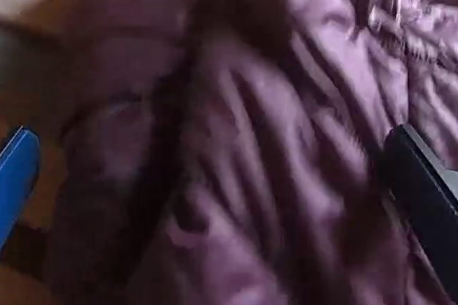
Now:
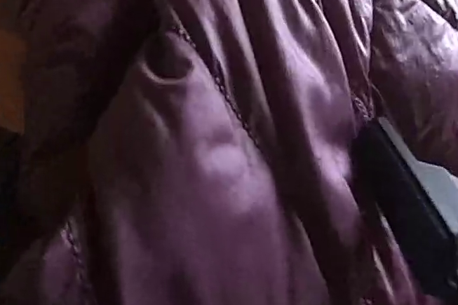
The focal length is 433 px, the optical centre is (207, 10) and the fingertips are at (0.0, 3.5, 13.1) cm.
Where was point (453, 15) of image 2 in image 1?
out of view
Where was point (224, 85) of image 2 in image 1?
[245, 227]
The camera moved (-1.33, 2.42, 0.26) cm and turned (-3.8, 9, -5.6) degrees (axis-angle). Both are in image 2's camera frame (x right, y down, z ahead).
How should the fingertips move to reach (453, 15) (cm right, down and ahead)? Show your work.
In image 1: out of view, so can't triangulate
Depth by eye ≈ 15.5 cm
Right of the camera ≈ 10.0 cm
Down from the camera ≈ 0.2 cm
From the fingertips = (right, down, depth) − fingertips = (10.0, 0.2, 15.5) − (0.0, 3.5, 13.1) = (10.0, -3.3, 2.4) cm
Would the fingertips close on that exact spot? no
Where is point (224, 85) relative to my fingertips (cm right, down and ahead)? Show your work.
In image 1: (245, 227)
Lens distortion: too large to triangulate
Depth by eye ≈ 9.4 cm
Right of the camera = (x − centre x) × depth / focal length = (224 − 207) × 9.4 / 433 = 0.4 cm
Down from the camera = (y − centre y) × depth / focal length = (85 − 10) × 9.4 / 433 = 1.6 cm
From the fingertips = (right, down, depth) − fingertips = (0.4, 1.6, 9.4) − (0.0, 3.5, 13.1) = (0.4, -1.9, -3.7) cm
Would the fingertips close on that exact spot? no
